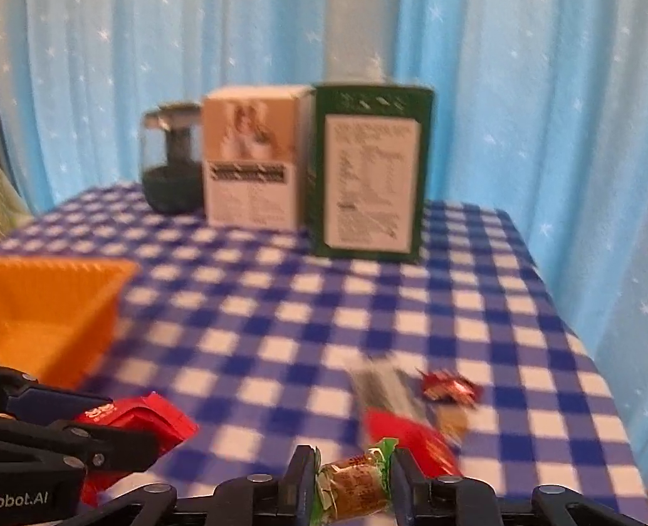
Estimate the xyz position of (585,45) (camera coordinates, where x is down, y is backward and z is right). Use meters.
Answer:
(-0.386, -0.640, 0.419)

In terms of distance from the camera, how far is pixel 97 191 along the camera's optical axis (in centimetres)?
84.0

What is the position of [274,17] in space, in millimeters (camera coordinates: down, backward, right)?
(-484, -826, -101)

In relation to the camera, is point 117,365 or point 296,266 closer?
point 117,365

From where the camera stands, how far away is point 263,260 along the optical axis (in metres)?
0.545

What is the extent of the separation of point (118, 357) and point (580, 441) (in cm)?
39.2

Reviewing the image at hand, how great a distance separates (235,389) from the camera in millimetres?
353

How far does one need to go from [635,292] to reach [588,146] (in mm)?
272

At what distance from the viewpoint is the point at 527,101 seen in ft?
2.183

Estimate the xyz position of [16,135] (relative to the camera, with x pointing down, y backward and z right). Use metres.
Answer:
(-0.470, -1.283, -1.013)

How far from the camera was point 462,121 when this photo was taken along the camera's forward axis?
2.363 ft

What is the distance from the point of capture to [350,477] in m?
0.129

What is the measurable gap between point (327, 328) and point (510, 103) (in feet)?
1.636

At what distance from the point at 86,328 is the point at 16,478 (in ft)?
0.851

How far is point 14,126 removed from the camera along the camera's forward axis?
50.02 inches

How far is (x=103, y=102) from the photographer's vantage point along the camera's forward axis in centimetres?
106.4

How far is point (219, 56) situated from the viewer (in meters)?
0.887

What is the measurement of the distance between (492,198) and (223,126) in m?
0.450

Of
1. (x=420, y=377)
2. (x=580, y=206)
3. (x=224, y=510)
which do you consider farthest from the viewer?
(x=580, y=206)

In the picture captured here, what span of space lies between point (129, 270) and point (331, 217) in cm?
23.2

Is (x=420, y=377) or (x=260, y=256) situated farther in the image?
(x=260, y=256)

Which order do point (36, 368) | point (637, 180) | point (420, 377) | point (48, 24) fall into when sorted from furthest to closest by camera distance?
point (48, 24) → point (637, 180) → point (420, 377) → point (36, 368)

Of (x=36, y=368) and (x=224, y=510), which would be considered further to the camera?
(x=36, y=368)
